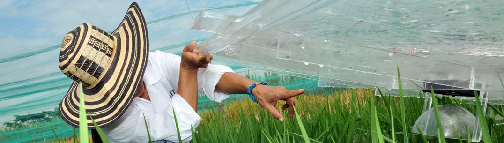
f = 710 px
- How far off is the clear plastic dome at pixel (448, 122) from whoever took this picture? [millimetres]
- 1871 millimetres.
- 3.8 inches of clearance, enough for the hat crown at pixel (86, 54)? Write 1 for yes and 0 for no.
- 0
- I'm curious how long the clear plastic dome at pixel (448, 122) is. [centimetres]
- 16.0 centimetres.
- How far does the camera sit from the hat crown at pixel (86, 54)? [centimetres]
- 224.6 centimetres.
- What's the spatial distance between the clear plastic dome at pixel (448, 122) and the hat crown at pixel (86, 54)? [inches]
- 44.2 inches.
